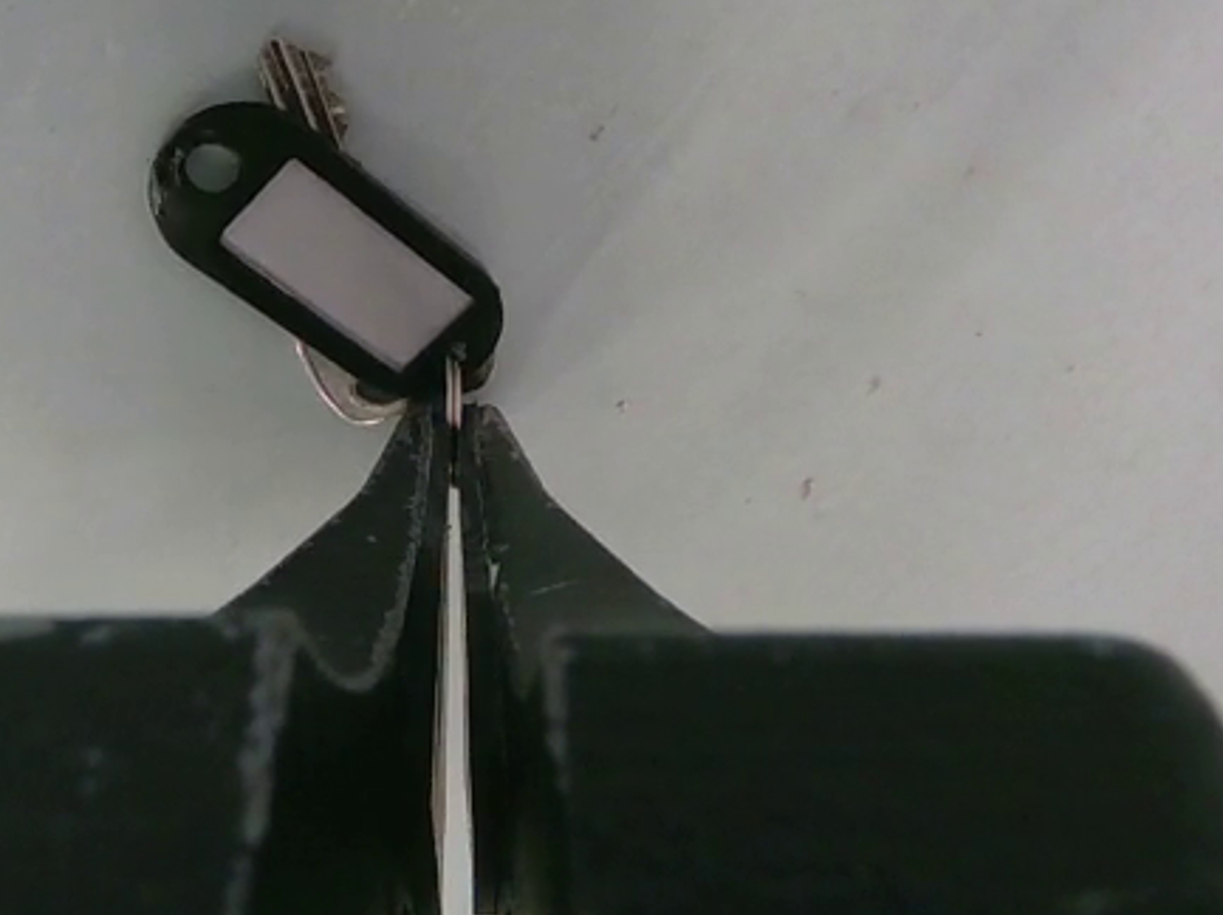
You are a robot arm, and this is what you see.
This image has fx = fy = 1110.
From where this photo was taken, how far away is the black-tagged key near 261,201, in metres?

~0.131 metres

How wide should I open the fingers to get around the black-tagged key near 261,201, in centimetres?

~2.2 centimetres

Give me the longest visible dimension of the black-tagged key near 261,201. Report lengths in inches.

~2.0 inches

